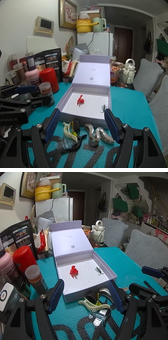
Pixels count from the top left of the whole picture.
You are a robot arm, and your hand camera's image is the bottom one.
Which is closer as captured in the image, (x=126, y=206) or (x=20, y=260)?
(x=20, y=260)

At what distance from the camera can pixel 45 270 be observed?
381mm

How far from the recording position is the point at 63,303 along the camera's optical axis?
250mm

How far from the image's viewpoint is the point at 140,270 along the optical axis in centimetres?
39.5

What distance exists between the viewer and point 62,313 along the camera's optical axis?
0.704ft

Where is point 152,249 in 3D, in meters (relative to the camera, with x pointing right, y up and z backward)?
(0.522, 0.058, -0.441)

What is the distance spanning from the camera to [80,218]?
12.168 ft

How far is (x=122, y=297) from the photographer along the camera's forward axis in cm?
6.9

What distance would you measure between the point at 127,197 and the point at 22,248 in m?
2.602

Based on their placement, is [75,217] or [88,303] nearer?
[88,303]

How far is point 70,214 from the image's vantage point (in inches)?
38.54

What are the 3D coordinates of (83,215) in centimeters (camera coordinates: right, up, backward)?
(-2.3, 206.7, -365.9)

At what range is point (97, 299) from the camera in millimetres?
237

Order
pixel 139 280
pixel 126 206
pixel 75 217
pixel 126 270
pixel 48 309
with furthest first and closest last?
1. pixel 75 217
2. pixel 126 206
3. pixel 126 270
4. pixel 139 280
5. pixel 48 309

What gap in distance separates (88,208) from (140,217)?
7.660 feet

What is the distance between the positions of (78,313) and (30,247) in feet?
1.292

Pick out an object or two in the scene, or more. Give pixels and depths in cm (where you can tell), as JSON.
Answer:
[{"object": "white box", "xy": [111, 271], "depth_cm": 32.8}, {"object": "small dark comb clip", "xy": [99, 271], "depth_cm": 38.7}, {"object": "red clip", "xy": [73, 271], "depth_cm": 35.5}, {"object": "teal mat", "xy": [131, 270], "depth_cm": 39.8}, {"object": "clear clip", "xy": [98, 317]}]

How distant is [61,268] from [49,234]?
0.253 metres
